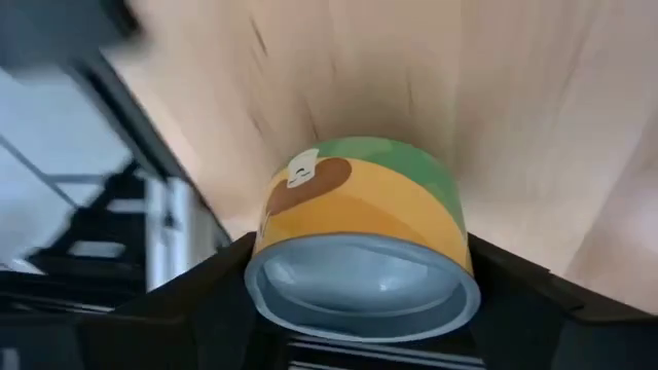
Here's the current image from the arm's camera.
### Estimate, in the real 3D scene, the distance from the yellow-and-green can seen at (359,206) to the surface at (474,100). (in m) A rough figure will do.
0.05 m

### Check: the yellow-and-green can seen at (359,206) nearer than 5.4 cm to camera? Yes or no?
no

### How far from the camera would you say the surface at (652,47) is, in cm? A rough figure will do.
7 cm

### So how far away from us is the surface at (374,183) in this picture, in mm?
77 mm

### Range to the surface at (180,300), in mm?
62 mm

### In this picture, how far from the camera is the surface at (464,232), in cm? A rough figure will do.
8 cm

